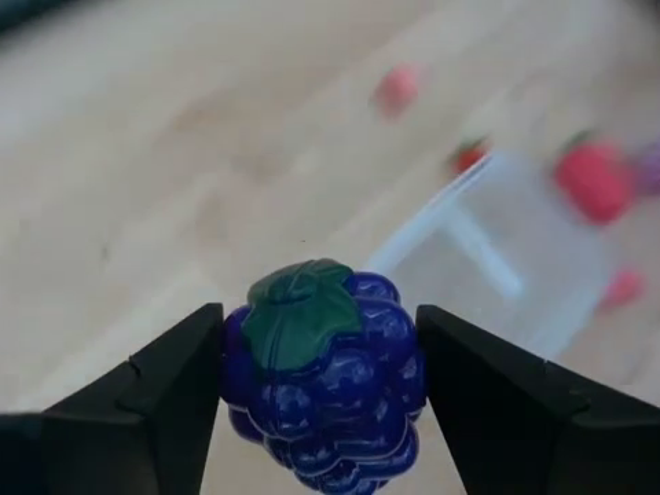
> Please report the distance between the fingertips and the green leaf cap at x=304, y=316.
0.019 meters
